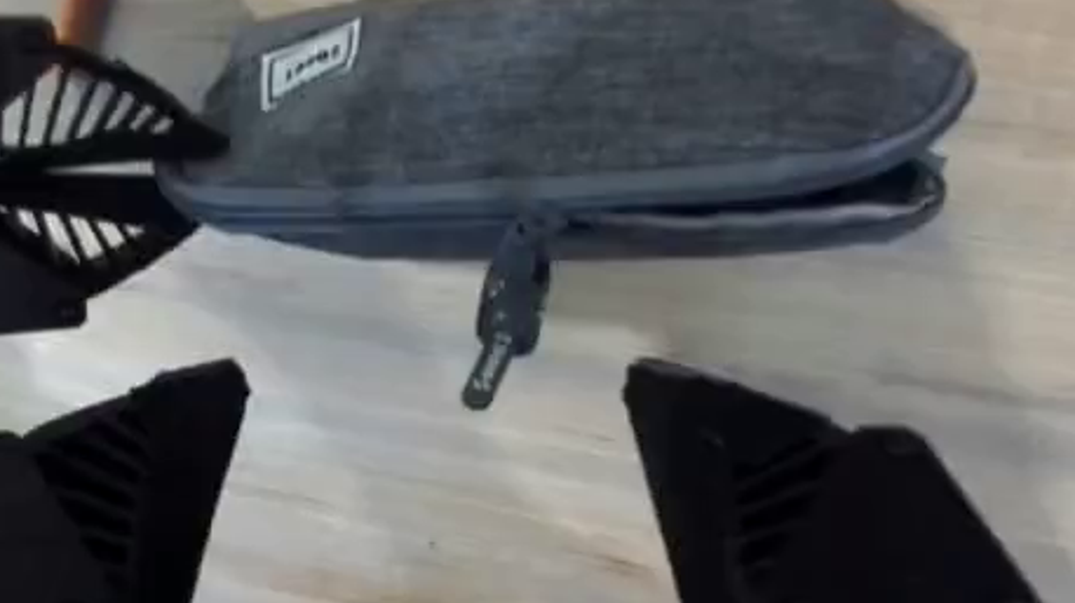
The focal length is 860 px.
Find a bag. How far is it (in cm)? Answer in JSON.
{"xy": [695, 109], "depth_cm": 21.3}
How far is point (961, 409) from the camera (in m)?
0.312
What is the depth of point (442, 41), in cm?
24.7
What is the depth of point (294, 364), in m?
0.374
